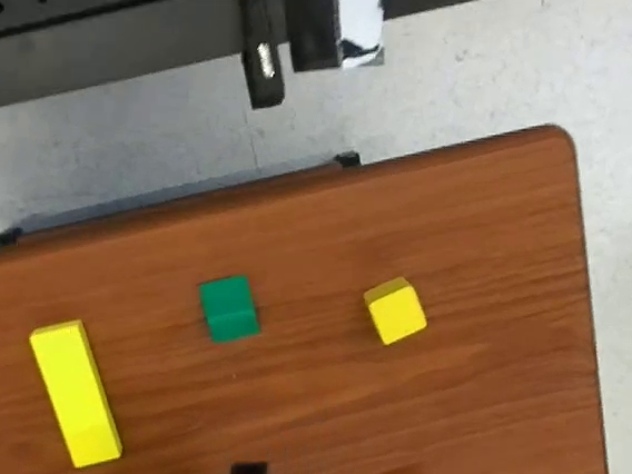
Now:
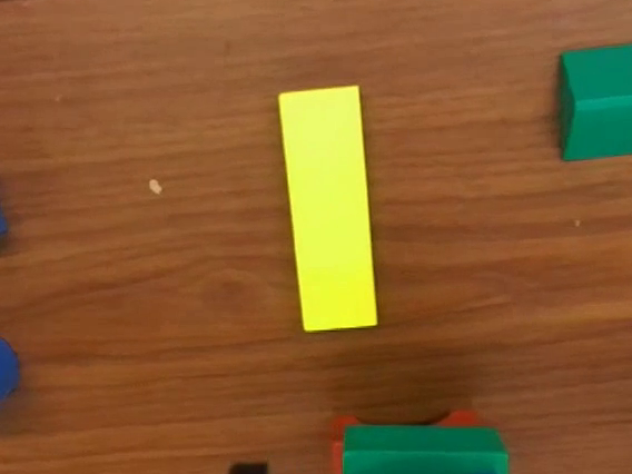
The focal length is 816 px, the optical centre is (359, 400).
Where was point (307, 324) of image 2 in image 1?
[76, 462]
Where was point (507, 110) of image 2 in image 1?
[174, 320]
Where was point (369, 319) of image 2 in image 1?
[115, 453]
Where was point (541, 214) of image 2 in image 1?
[209, 374]
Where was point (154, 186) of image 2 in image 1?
out of view
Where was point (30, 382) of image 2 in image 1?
out of view
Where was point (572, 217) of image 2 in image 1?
[229, 373]
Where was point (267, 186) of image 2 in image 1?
[34, 383]
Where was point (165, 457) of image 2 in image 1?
out of view
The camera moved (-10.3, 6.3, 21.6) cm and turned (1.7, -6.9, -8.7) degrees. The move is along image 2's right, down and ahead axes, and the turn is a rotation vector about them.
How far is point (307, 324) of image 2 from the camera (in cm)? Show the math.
Same point in image 1: (76, 462)
Lens distortion: small
Without the rotation = (76, 462) rotated by (-1.7, 6.9, 8.7) degrees = (174, 449)
Disparity in x = 174 - 307 = -133 px
Pixels from centre = 174 - 359 = -185 px
Depth = (focal length · move right - pixels from centre · move ahead) / disparity = (816 · (-10.3) - (-185) · 21.6) / (-133) = (-8404.8 - (-3996)) / (-133) = -4408.8 / (-133) = 33.1 cm
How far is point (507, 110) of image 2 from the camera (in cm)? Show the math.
Same point in image 1: (174, 320)
Lens distortion: small
Without the rotation = (174, 320) rotated by (-1.7, 6.9, 8.7) degrees = (287, 326)
Disparity in x = 287 - 507 = -220 px
Pixels from centre = 287 - 359 = -72 px
Depth = (focal length · move right - pixels from centre · move ahead) / disparity = (816 · (-10.3) - (-72) · 21.6) / (-220) = (-8404.8 - (-1555.2)) / (-220) = -6849.6 / (-220) = 31.1 cm
